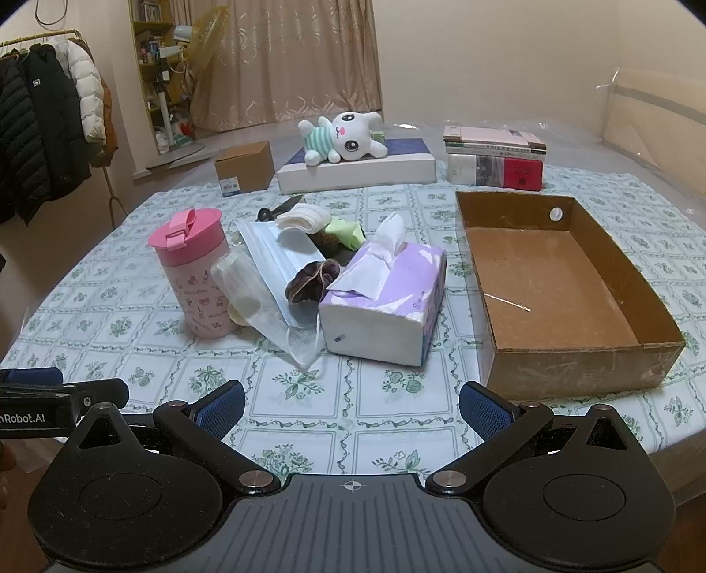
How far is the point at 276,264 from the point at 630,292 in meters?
0.431

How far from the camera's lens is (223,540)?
0.124ft

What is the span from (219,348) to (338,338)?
0.491 ft

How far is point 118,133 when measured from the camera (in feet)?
4.372

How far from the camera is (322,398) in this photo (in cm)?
29.5

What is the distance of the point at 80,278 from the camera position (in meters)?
0.547

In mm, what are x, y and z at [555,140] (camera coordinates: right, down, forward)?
(855, -692, 1071)

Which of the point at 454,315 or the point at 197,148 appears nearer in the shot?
the point at 454,315

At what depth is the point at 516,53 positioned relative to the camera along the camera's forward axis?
1073 mm

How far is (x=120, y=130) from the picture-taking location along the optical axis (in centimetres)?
134.7

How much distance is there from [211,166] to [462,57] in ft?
3.944

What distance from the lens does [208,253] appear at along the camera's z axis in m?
0.326

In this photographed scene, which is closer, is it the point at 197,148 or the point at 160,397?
the point at 160,397

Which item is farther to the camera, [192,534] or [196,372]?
[196,372]

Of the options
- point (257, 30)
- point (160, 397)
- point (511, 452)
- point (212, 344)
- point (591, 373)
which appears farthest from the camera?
point (257, 30)

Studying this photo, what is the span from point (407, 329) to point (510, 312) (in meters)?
0.152

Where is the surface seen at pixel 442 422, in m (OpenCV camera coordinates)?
(0.077, 0.100, 0.260)

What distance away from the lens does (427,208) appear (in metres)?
0.581

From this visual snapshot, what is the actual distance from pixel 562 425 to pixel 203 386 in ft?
1.084

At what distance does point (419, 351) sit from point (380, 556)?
0.840ft

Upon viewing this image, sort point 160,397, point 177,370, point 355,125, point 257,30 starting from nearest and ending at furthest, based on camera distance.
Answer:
point 160,397 < point 177,370 < point 355,125 < point 257,30

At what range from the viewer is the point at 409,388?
291mm

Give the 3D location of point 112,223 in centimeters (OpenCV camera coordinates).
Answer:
(-135.8, -46.0, 147.7)
